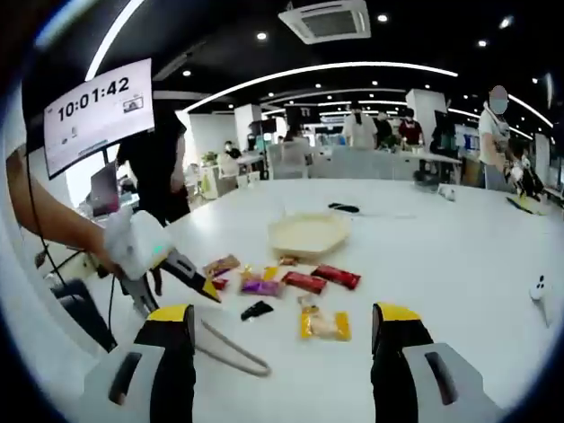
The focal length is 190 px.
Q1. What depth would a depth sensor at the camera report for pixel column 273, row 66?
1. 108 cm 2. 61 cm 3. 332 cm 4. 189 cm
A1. 3.

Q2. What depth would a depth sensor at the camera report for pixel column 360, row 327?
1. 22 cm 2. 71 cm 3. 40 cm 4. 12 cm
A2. 1.

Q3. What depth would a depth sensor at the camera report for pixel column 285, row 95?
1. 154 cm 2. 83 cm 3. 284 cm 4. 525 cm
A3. 4.

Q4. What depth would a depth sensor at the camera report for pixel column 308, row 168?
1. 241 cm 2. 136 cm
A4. 1.

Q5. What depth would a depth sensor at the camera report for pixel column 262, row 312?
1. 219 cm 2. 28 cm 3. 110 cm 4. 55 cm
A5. 2.

